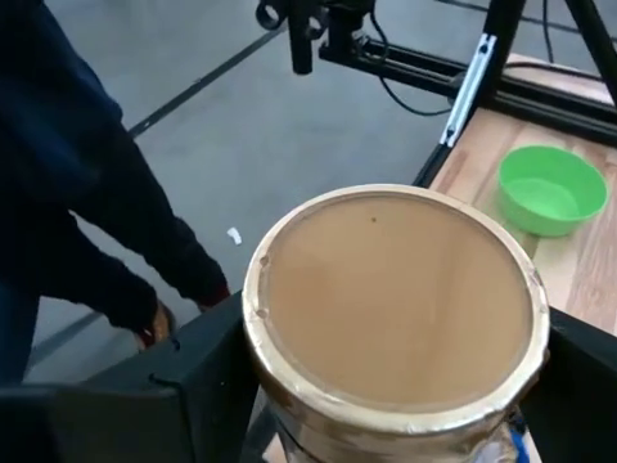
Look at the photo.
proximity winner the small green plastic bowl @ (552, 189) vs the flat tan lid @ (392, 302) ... the flat tan lid
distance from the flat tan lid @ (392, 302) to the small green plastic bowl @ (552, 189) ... 50.3 centimetres
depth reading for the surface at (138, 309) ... 116.8 centimetres
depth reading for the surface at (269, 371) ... 7.1 centimetres
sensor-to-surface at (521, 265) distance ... 8.1 centimetres
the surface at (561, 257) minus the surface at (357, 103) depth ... -161.2 centimetres
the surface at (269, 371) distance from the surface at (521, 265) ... 5.4 centimetres
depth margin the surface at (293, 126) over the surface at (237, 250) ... 43.2 centimetres
